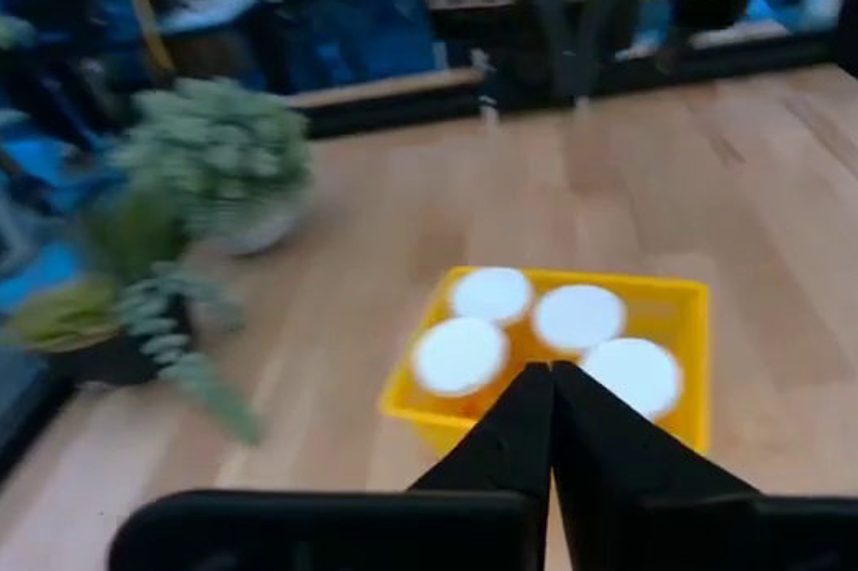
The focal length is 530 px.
Should a planner that only sees the left half of the picture be able to grasp the round white cap at 579,312?
no
Suppose the round white cap at 579,312 gets nudged to the left in the picture; would it end up more centred?
yes
